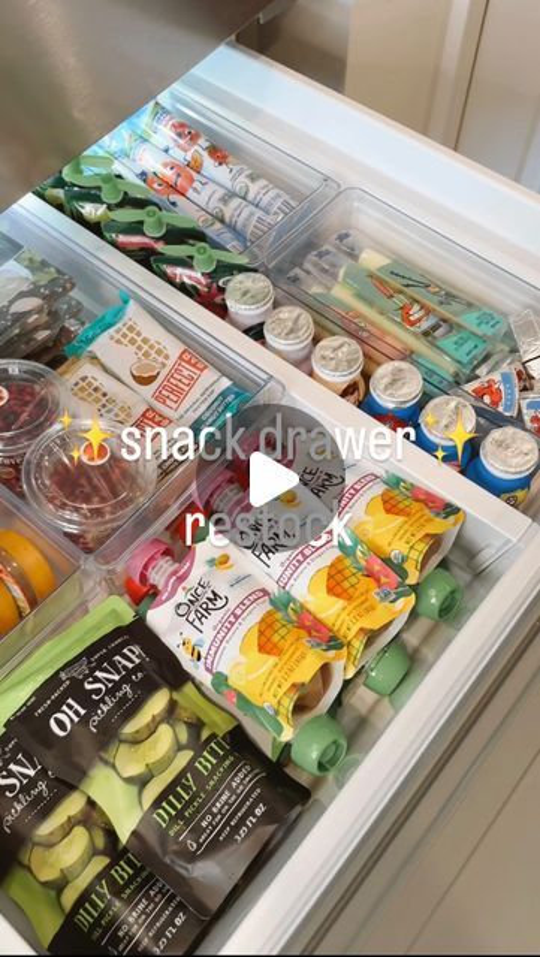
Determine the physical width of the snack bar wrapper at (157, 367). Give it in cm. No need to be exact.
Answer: 6 cm
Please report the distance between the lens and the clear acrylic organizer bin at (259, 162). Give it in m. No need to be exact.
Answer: 1.28 m
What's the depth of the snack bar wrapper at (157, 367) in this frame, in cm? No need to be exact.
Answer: 112 cm
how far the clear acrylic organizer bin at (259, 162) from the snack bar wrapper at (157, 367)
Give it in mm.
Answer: 268 mm
